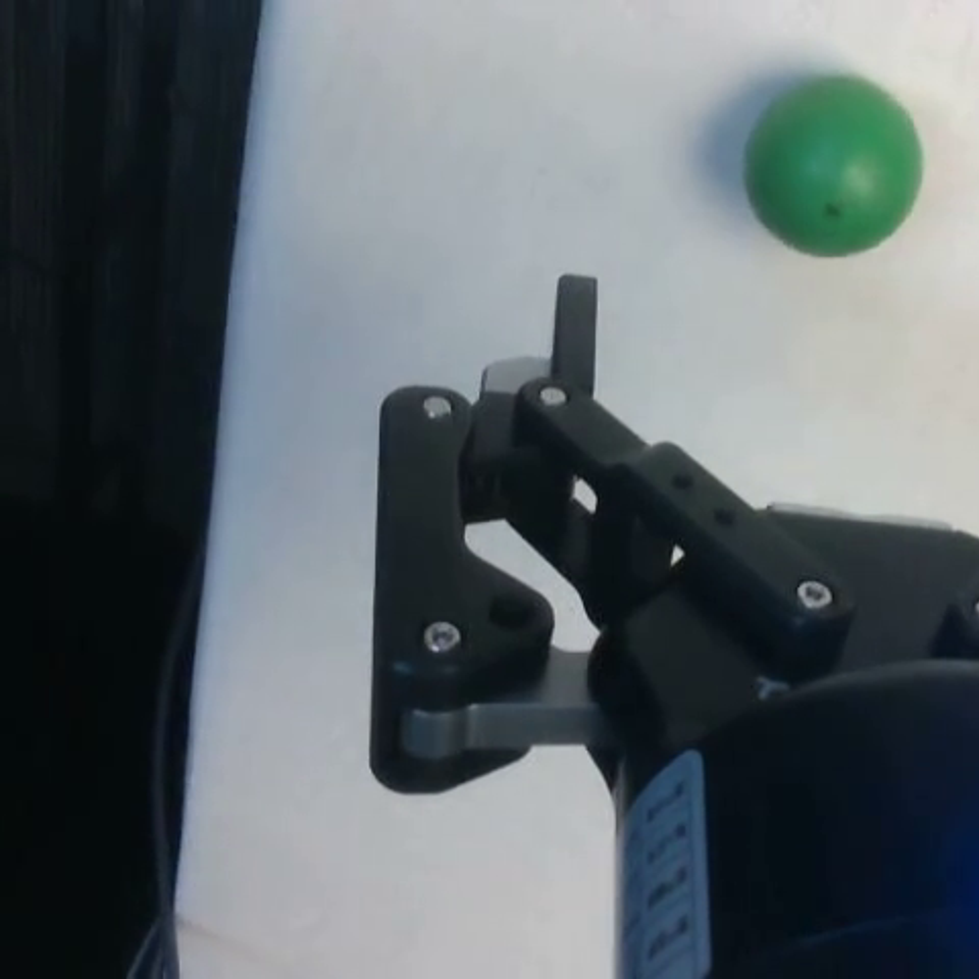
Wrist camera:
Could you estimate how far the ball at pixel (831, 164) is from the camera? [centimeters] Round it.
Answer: 29 centimeters
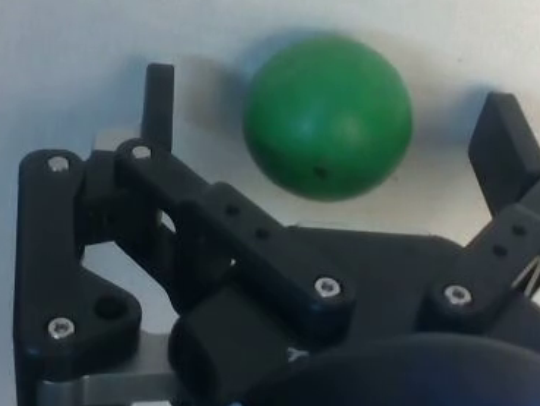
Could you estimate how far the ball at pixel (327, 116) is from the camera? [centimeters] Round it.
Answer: 21 centimeters
